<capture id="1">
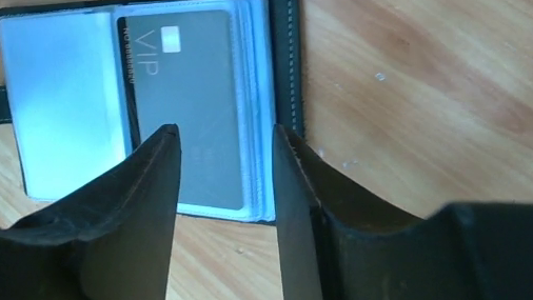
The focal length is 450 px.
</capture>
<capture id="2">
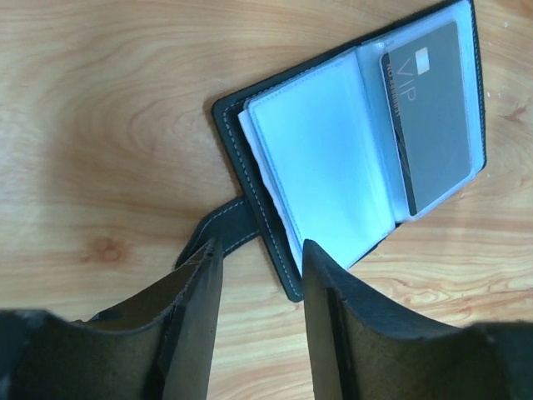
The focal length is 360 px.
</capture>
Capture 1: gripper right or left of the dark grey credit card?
right
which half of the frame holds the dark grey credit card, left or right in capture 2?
right
